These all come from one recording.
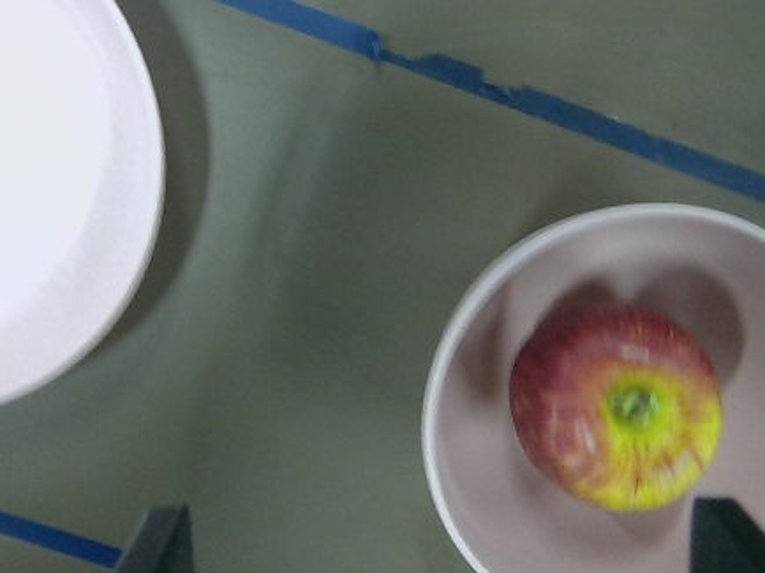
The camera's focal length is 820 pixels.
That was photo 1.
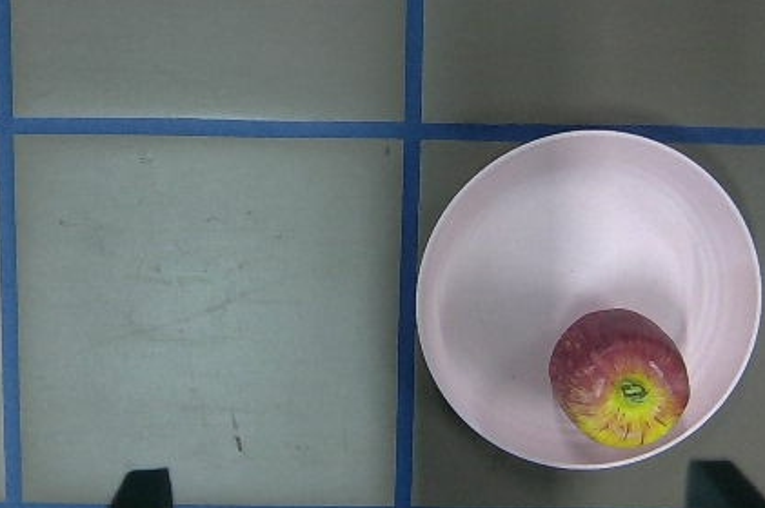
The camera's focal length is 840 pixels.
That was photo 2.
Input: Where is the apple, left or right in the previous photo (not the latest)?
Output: Right
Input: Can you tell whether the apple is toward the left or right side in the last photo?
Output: Right
